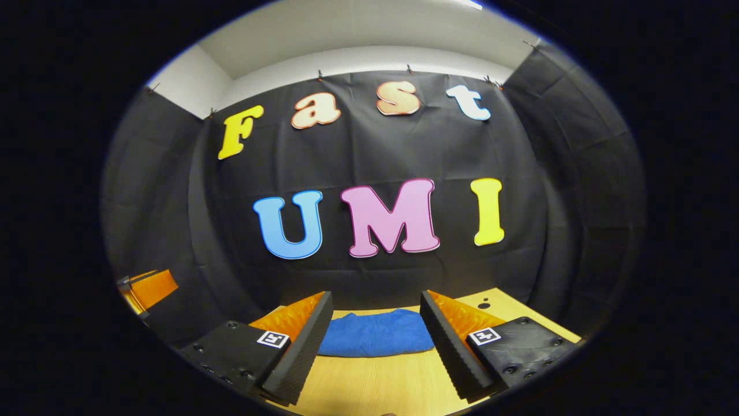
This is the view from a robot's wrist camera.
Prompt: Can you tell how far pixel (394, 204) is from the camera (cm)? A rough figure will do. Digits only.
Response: 71

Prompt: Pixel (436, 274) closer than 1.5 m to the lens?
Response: yes

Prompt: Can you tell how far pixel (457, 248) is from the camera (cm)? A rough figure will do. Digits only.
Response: 70

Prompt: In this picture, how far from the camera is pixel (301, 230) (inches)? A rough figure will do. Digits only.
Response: 29

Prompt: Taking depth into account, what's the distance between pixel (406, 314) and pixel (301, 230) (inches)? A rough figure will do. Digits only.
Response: 24

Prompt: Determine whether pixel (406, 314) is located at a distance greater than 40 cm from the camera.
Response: yes

